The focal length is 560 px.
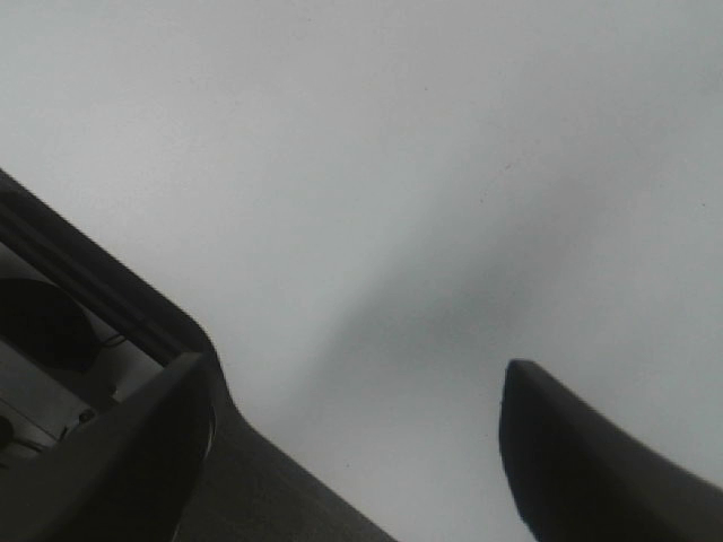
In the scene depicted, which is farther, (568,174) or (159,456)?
(568,174)

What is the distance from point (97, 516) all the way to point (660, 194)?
0.312 m

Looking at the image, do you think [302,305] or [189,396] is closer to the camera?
[189,396]

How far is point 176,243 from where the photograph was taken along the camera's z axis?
0.284 meters

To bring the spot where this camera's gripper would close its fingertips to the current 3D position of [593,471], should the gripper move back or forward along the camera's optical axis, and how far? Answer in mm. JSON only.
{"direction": "back", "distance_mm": 35}

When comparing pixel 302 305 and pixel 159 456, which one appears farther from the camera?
pixel 302 305

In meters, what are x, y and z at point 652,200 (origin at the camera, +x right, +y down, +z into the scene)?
(0.156, -0.027, 0.306)

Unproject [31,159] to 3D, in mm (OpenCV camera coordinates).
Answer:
(-161, -44, 277)

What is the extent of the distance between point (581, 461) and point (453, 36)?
0.820 ft

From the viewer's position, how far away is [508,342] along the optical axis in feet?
0.984

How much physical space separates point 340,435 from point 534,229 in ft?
0.486

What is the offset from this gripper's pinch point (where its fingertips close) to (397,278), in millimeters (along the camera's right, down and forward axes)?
(18, -17, 174)

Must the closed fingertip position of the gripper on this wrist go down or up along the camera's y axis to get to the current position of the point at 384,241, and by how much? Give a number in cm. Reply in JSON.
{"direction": "up", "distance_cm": 3.6}

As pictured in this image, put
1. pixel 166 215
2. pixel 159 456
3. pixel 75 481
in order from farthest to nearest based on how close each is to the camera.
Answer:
pixel 166 215 > pixel 159 456 > pixel 75 481

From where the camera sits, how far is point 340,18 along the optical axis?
287 mm

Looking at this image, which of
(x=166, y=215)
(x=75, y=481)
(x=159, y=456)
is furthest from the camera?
(x=166, y=215)

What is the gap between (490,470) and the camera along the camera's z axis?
0.984ft

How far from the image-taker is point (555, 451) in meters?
0.098

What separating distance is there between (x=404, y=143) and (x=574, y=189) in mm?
94

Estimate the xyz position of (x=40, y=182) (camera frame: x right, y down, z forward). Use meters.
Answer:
(-0.157, -0.033, 0.278)

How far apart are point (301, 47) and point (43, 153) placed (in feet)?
0.446

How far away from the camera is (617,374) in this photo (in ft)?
1.004

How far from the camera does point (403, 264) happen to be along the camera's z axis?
0.294m

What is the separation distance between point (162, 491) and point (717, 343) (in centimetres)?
31.5

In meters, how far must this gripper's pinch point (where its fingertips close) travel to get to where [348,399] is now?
0.179

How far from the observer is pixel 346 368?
0.960 feet

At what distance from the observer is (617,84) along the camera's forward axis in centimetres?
30.2
